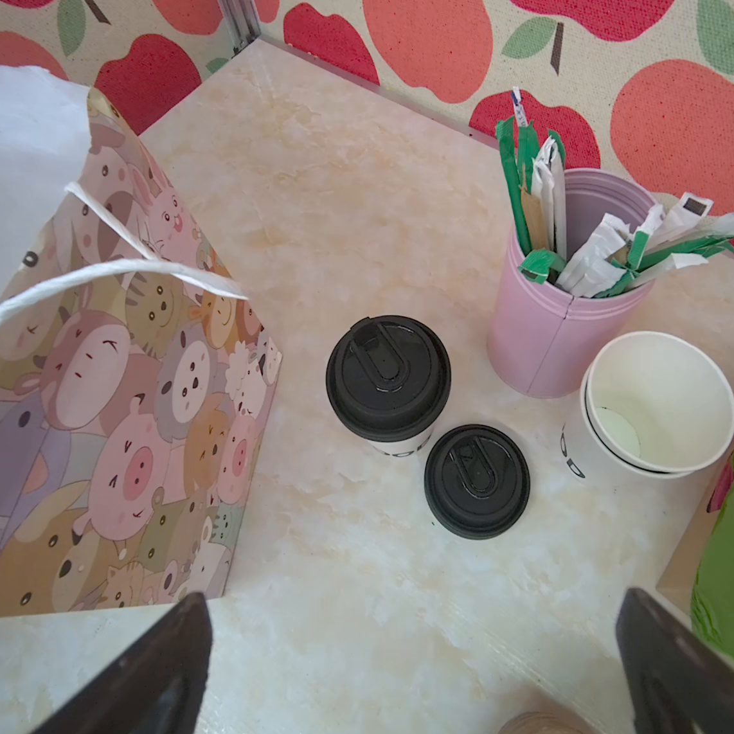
the bag at pixel column 56, row 493 camera distance	18.0 cm
true width of the black lid at pixel column 477, row 475	8.6 cm
the black lid at pixel column 477, row 475 distance from the pink holder at pixel column 549, row 333	12.6 cm
